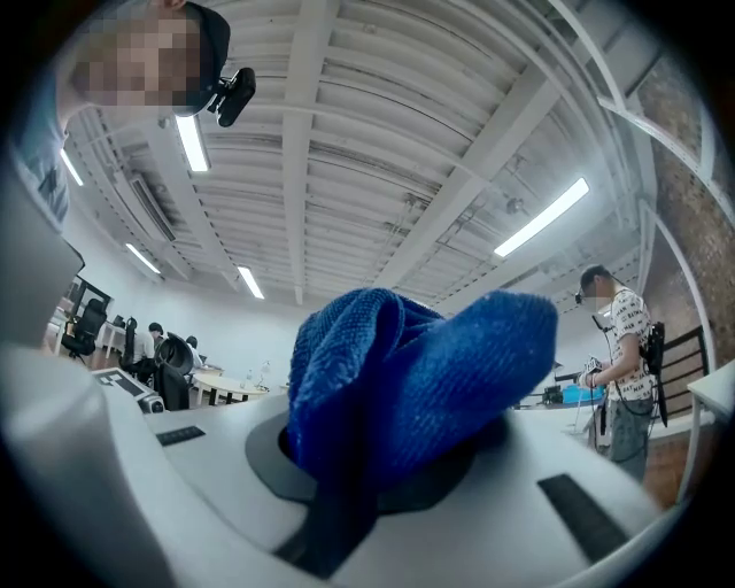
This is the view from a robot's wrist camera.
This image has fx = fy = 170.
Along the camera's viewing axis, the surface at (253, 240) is 2.48 meters out.
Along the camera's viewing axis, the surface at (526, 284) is 2.20 meters out.
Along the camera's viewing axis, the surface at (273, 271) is 3.24 meters out.
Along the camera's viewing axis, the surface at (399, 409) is 0.08 meters out.
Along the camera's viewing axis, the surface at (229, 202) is 1.83 meters out.
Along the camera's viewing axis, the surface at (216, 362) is 2.77 meters out.
